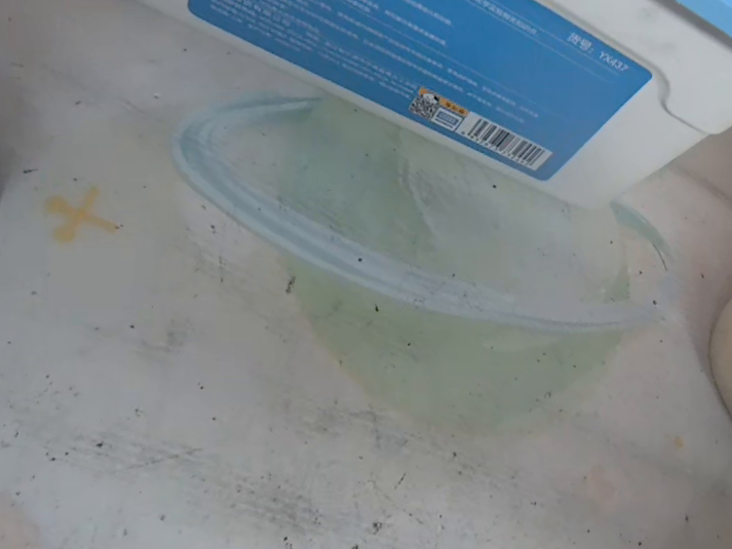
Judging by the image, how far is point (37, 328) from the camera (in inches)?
11.46

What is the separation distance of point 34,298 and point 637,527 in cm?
26.7

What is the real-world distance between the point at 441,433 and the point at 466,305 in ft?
0.203

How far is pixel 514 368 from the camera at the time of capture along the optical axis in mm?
339

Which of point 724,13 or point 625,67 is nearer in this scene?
point 724,13

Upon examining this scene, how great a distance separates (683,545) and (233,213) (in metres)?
0.262

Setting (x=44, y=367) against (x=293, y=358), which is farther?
(x=293, y=358)

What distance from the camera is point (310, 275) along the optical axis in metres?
0.327

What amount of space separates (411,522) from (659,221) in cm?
23.6

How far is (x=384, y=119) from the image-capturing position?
370 millimetres

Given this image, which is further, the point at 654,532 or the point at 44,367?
the point at 654,532

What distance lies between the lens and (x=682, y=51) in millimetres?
262

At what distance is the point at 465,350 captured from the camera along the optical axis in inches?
13.18

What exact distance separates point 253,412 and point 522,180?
17.4 cm

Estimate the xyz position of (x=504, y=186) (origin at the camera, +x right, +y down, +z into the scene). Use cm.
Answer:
(7.5, -4.6, 37.9)

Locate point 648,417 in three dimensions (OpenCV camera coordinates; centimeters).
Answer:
(14.9, 7.3, 35.0)

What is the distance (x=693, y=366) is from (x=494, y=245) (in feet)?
0.453

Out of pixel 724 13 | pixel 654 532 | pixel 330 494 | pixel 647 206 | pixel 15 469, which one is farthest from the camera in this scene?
pixel 647 206

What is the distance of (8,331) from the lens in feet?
0.946

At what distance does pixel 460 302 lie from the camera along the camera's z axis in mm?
343

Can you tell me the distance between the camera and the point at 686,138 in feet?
1.009

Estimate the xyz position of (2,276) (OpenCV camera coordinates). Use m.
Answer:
(-0.119, 0.001, 0.295)

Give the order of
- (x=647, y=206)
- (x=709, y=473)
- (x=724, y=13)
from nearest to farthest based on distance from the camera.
(x=724, y=13) → (x=709, y=473) → (x=647, y=206)
